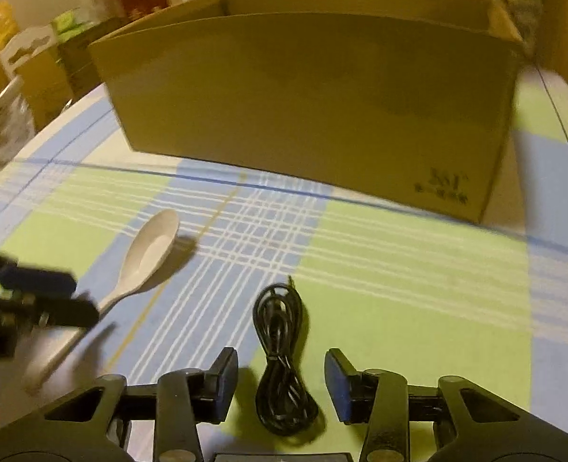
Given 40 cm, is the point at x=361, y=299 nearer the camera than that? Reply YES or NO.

YES

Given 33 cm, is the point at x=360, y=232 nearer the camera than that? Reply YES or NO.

YES

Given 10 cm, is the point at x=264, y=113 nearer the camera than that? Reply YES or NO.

NO

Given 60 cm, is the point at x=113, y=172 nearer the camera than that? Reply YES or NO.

YES

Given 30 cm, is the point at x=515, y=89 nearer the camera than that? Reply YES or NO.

YES

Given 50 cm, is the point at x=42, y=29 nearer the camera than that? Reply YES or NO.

NO

